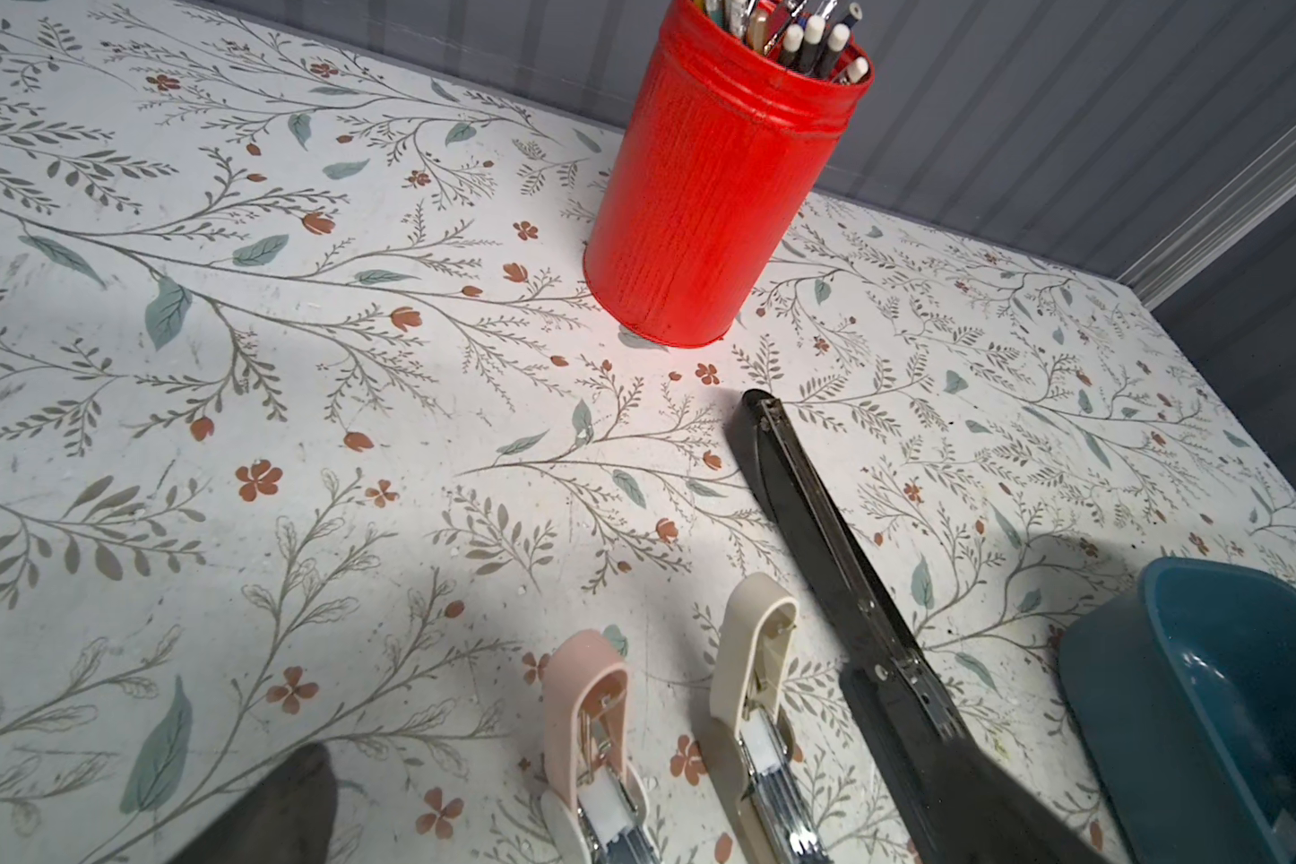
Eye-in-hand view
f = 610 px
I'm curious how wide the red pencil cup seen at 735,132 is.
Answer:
About 9.5 cm across.
